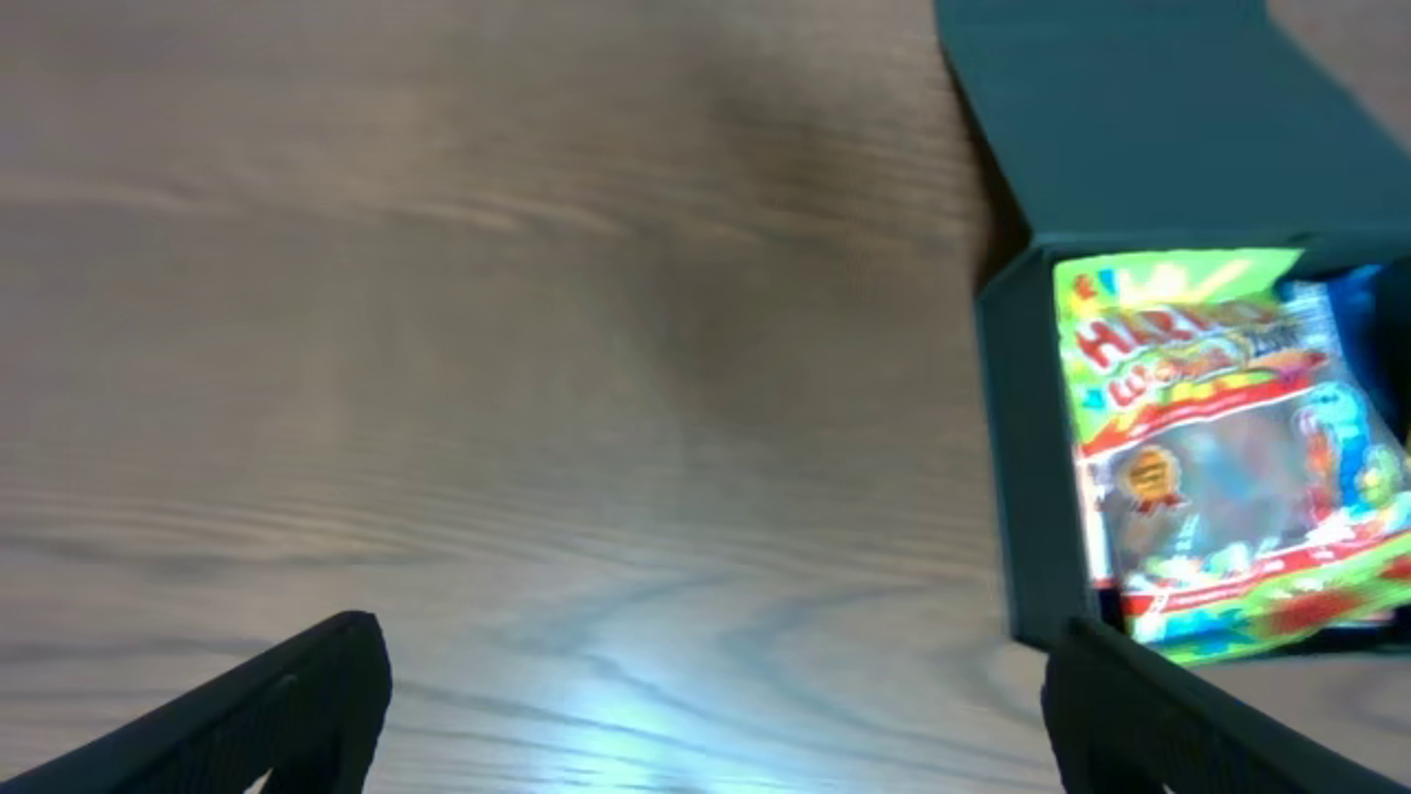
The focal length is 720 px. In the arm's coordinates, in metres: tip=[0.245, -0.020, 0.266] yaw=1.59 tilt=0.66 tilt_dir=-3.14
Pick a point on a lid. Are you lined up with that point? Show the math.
Lid: at (1169, 124)
Spot straight below the gripper: (699, 571)
Offset right in the picture ≈ 0.233 m
Offset up in the picture ≈ 0.223 m
Picture right, in the arm's axes = (cos(yaw), sin(yaw)) = (cos(1.59), sin(1.59)) = (-0.019, 1.000)
Picture up, in the arm's axes = (-sin(yaw), cos(yaw)) = (-1.000, -0.019)
Move = offset right × picture right + offset up × picture up = 0.233 × (-0.019, 1.000) + 0.223 × (-1.000, -0.019) = (-0.227, 0.229) m
New position = tip + move = (0.245, -0.020) + (-0.227, 0.229) = (0.018, 0.209) m
Length of the move = √((-0.227)² + 0.229²) = 0.322 m
Lined up (within 0.02 m)? 0.322 ≥ 0.02, so no
